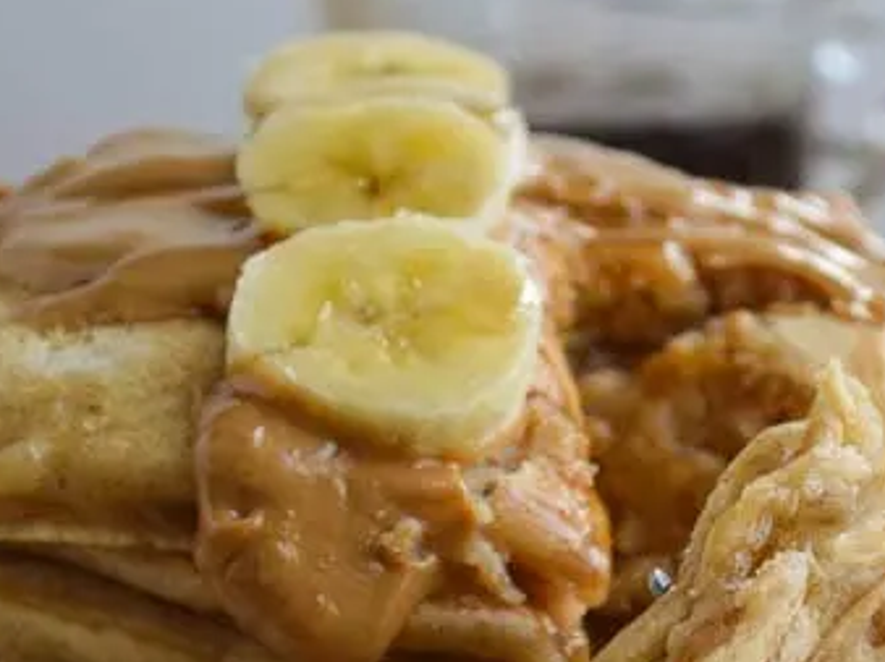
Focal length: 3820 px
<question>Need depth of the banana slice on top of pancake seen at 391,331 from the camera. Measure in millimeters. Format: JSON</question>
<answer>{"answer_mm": 383}</answer>
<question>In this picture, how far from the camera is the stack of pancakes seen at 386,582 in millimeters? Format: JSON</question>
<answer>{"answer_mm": 373}</answer>
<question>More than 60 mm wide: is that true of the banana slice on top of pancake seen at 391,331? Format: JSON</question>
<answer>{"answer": false}</answer>
